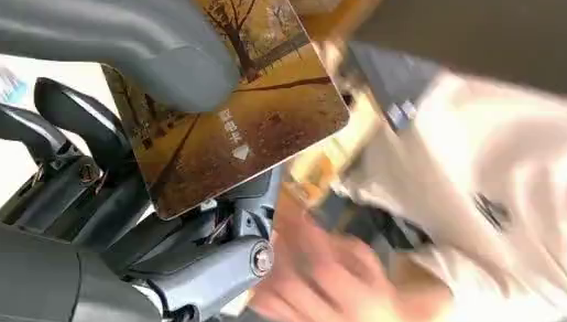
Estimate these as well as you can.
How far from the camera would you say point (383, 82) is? About 22.9 inches
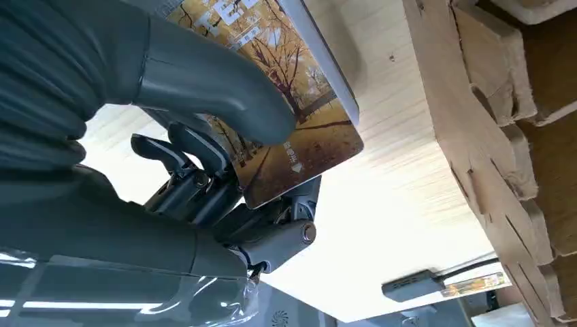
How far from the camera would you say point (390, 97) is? About 7.6 inches
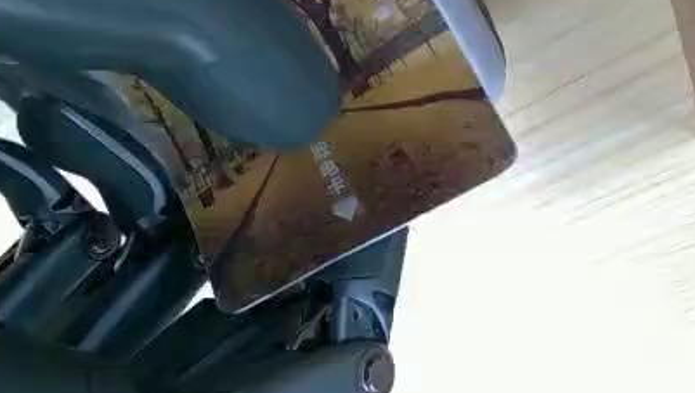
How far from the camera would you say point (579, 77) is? About 8.2 inches
